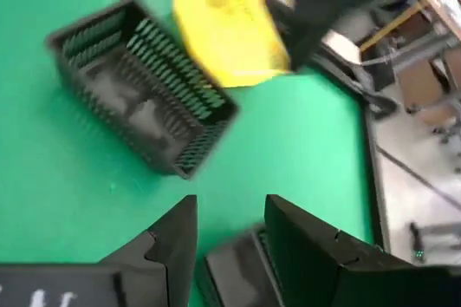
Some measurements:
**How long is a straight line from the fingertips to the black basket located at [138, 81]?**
222 mm

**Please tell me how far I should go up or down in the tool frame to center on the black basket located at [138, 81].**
28 mm up

